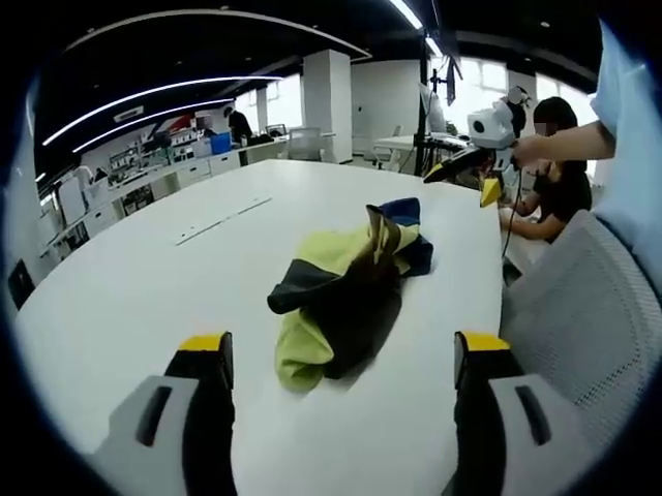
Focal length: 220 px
Give me the direct distance from the garment at (347, 288) to pixel (515, 137). In centimeters, please. Return JSON.

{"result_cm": 36.9}

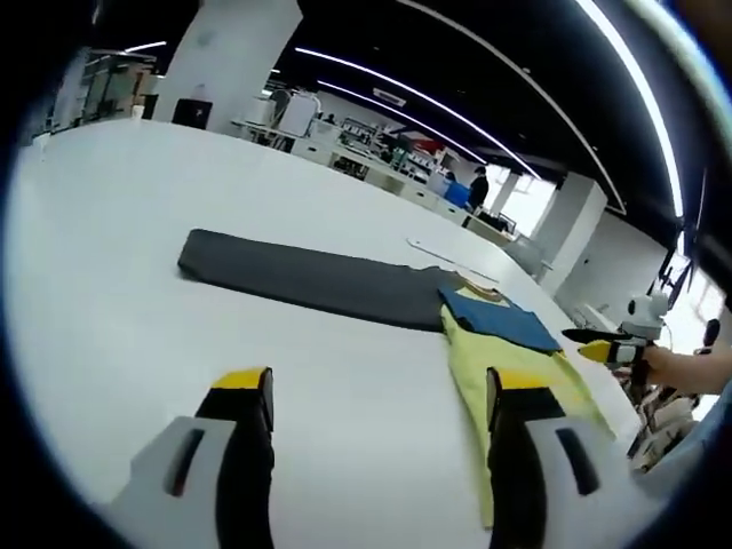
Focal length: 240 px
Give me the direct distance from the yellow garment at (515, 383) to pixel (436, 119). In centimeters, please. Return JSON.

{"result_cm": 674.4}

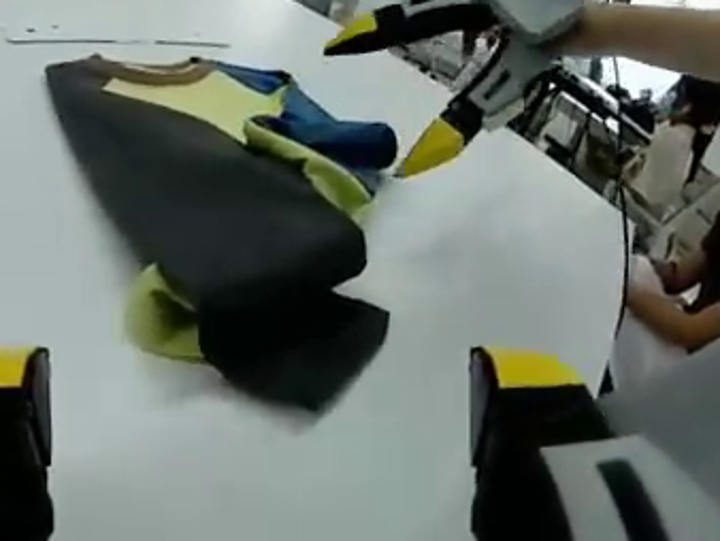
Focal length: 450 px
Give me the direct distance from the partly folded garment at (214, 207) to pixel (13, 290). In centimeters, please. Return JSON.

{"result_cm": 11.6}

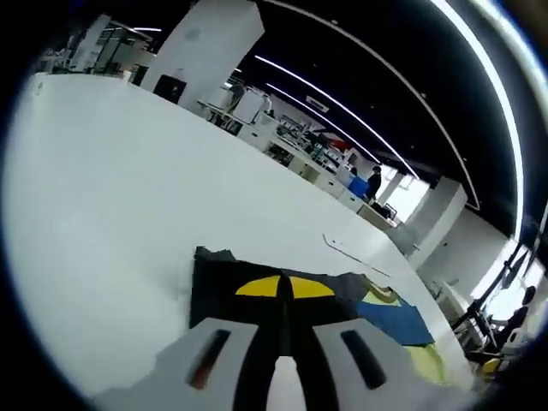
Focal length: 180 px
Give me the direct distance from the blue panel at (389, 315) to the strip at (347, 254). In centimeters, please. Return JSON.

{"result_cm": 19.4}

